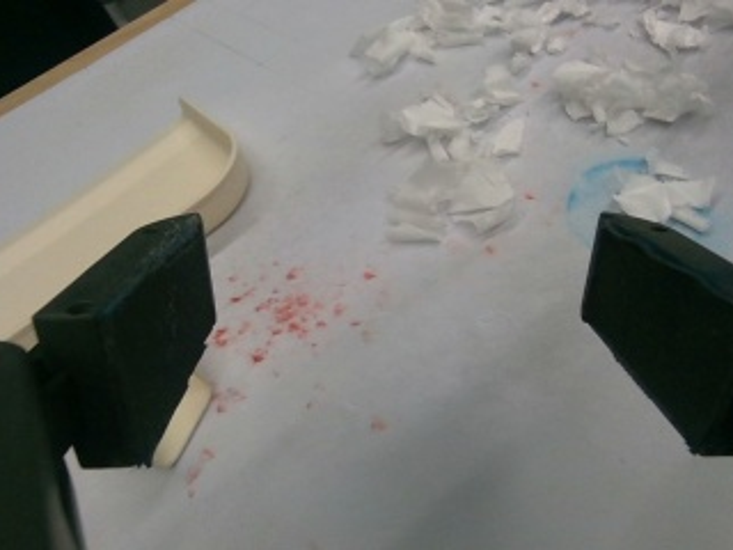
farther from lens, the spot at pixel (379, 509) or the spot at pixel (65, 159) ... The spot at pixel (65, 159).
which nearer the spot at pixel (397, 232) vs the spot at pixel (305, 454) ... The spot at pixel (305, 454).
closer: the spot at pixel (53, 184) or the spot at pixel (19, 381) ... The spot at pixel (19, 381).
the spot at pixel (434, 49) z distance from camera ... 11 in.
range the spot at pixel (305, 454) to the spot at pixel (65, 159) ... 10 in.
